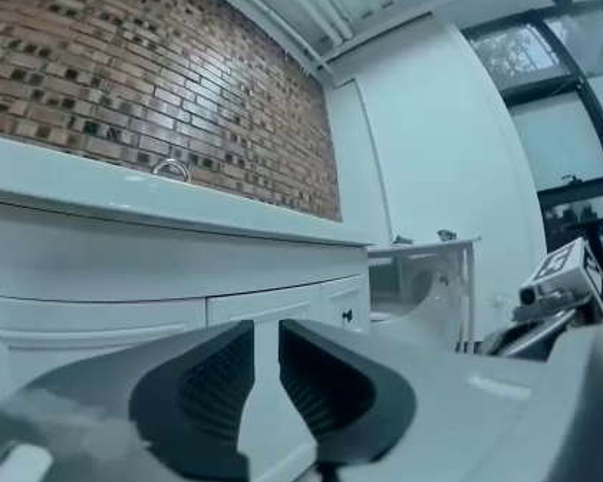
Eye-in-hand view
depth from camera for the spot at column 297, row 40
1544 millimetres
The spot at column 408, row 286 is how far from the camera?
1220 millimetres
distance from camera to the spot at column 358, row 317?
709 millimetres
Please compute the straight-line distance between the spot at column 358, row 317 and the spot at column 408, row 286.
662 millimetres
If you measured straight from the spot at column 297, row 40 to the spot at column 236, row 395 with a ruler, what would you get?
2426 millimetres
